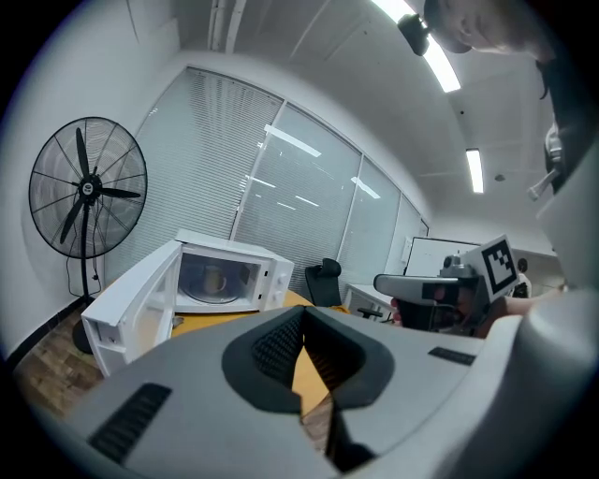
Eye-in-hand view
whether the spot at (x=363, y=117) is farther from the viewer than the spot at (x=288, y=169)
Reply YES or NO.
Answer: YES.
In this picture, how far from the camera is the cup? Tell me briefly. If something is missing from the image, reply "NOT_FOUND".
Answer: Looks like 0.48 m.
